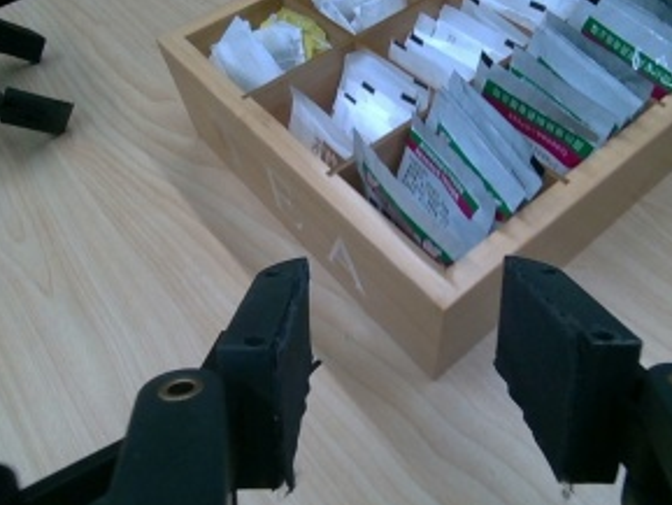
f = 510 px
Looking at this photo, what's the depth of the sachets at pixel (477, 133)? Answer 'N/A' if you can't see it.
8.1 inches
Give me the depth of point (63, 75).
16.0 inches
